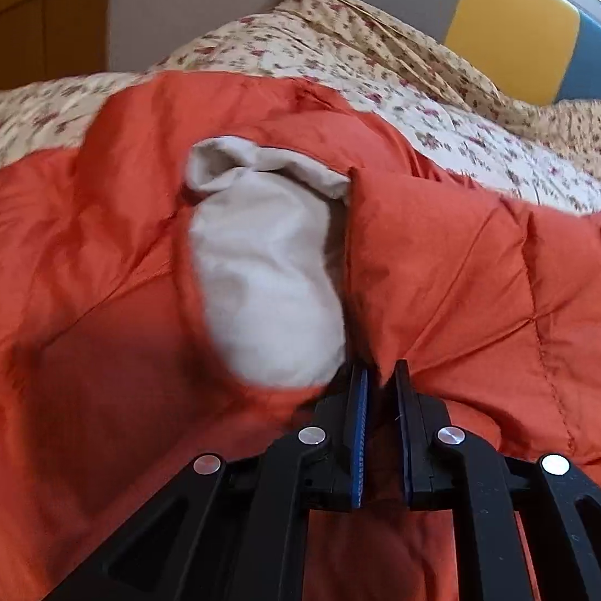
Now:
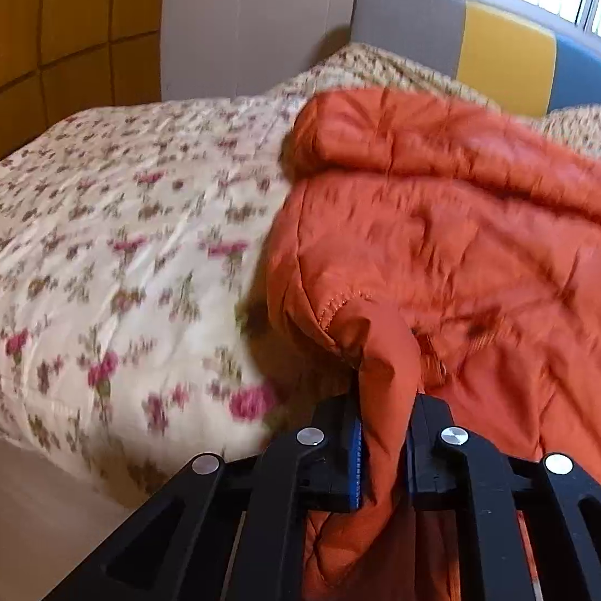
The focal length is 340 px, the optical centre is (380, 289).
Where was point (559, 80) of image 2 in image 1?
[576, 63]
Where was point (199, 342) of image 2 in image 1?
out of view
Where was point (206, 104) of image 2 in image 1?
[46, 94]
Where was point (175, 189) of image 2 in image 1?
out of view
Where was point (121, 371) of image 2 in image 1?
out of view
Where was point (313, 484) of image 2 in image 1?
on the gripper
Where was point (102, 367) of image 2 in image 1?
out of view
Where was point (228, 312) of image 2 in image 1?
out of view
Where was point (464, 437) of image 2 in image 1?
on the gripper
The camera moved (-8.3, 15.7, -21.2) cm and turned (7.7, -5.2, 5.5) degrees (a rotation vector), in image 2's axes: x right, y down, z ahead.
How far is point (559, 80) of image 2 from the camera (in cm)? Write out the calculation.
Same point in image 1: (576, 63)
Lens distortion: too large to triangulate
Depth by eye ≈ 97.9 cm
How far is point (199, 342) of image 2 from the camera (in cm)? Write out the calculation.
Same point in image 1: out of view, so can't triangulate
Depth by eye ≈ 16.5 cm
